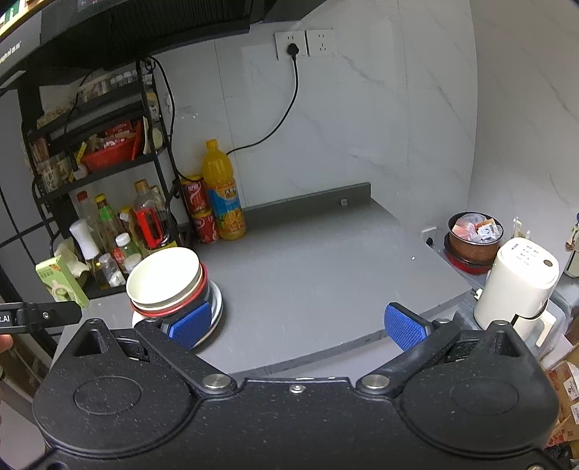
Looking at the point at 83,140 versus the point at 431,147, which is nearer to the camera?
the point at 83,140

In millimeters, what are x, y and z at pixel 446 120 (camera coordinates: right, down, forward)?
(552, -439, 817)

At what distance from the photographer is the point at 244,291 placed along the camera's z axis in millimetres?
558

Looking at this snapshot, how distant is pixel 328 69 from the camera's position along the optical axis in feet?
2.11

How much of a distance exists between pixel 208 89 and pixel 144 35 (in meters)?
0.25

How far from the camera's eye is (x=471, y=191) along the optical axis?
39.71 inches

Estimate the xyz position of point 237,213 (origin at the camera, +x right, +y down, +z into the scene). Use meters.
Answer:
(-0.163, -0.066, 0.712)

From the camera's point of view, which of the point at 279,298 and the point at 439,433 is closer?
the point at 439,433

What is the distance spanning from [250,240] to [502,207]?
98.0 centimetres

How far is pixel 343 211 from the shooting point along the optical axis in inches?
31.55

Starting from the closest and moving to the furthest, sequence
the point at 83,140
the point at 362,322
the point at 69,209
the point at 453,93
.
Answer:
the point at 362,322, the point at 83,140, the point at 69,209, the point at 453,93

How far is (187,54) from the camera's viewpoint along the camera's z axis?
1.723ft

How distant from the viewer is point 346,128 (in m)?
0.75

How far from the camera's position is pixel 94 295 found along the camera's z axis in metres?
0.56

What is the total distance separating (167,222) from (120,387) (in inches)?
23.20

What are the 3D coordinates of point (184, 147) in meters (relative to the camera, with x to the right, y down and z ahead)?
(-0.307, -0.247, 0.653)

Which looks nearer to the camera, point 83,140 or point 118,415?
point 118,415

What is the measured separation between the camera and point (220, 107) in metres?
0.63

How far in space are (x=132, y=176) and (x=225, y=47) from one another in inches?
17.11

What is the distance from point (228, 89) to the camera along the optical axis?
23.89 inches

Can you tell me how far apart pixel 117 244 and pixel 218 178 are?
0.32 metres

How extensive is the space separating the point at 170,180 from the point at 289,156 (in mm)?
347

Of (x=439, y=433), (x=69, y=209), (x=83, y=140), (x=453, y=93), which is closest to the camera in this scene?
(x=439, y=433)
